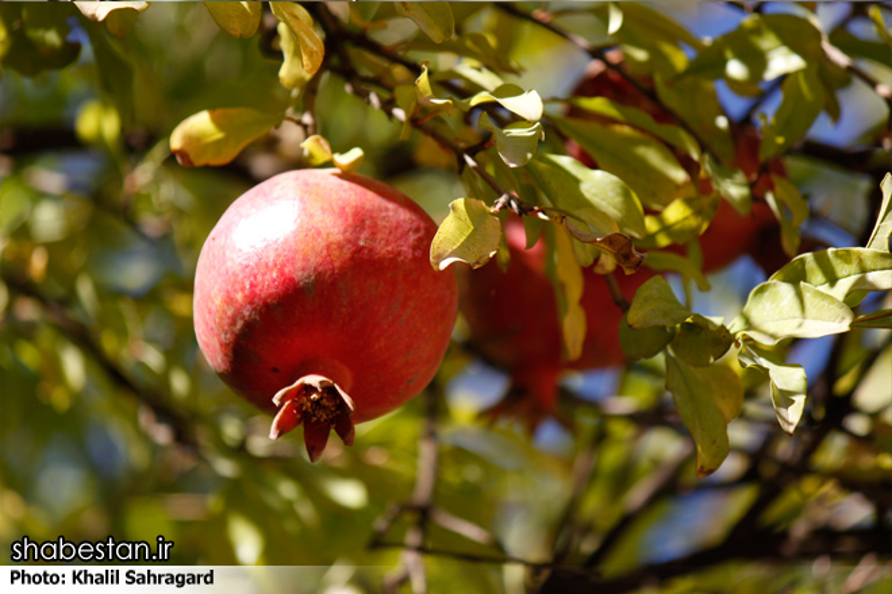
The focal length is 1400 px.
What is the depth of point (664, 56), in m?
0.538
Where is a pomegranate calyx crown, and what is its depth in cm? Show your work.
Pixel: (314, 412)
Endpoints: (273, 401), (352, 423)
Span in the image = √((352 − 273)² + (423 − 401)²) = 82 px
Physical span ≈ 2.5 cm
Depth = focal length × physical span ÷ span in the image = 1400 × 2.5 ÷ 82 = 42.7 cm
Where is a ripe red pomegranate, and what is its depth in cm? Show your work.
Pixel: (322, 303)
Endpoints: (298, 173), (352, 440)
Span in the image = √((352 − 298)² + (440 − 173)²) = 272 px
Physical span ≈ 8.3 cm
Depth = focal length × physical span ÷ span in the image = 1400 × 8.3 ÷ 272 = 42.7 cm
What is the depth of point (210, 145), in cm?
47.2
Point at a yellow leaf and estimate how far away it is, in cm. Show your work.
Pixel: (571, 294)
Endpoints: (564, 228), (576, 358)
Span in the image = √((576 − 564)² + (358 − 228)²) = 131 px
Physical span ≈ 4.6 cm
Depth = focal length × physical span ÷ span in the image = 1400 × 4.6 ÷ 131 = 49.2 cm
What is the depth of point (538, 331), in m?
0.620
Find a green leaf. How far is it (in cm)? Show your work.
Pixel: (631, 158)
Endpoints: (556, 116), (689, 193)
Span in the image = √((689 − 556)² + (193 − 116)²) = 154 px
Physical span ≈ 5.6 cm
Depth = focal length × physical span ÷ span in the image = 1400 × 5.6 ÷ 154 = 50.9 cm
